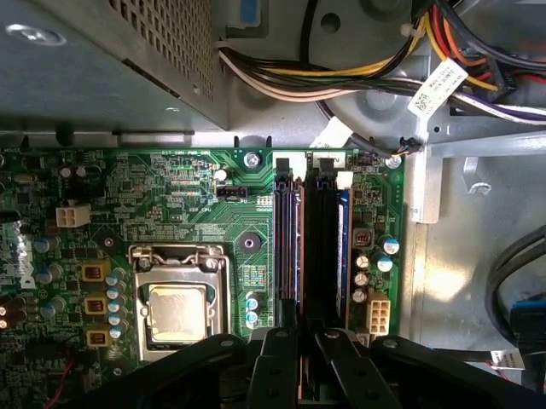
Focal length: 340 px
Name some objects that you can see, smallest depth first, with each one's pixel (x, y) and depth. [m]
black cable: [449, 14]; 0.100 m
black plastic connector: [502, 77]; 0.148 m
black cable: [403, 53]; 0.155 m
multicolored wire bundle: [300, 80]; 0.164 m
black plastic connector: [411, 145]; 0.168 m
blue capacitor: [390, 245]; 0.169 m
blue capacitor: [41, 244]; 0.170 m
blue capacitor: [382, 262]; 0.170 m
black cable: [306, 28]; 0.171 m
blue capacitor: [114, 306]; 0.175 m
blue capacitor: [252, 298]; 0.175 m
blue capacitor: [116, 275]; 0.176 m
blue capacitor: [51, 273]; 0.176 m
blue capacitor: [252, 318]; 0.177 m
black cable: [459, 354]; 0.177 m
blue capacitor: [56, 305]; 0.179 m
green motherboard: [116, 262]; 0.180 m
black plastic connector: [527, 318]; 0.186 m
black cable: [493, 308]; 0.191 m

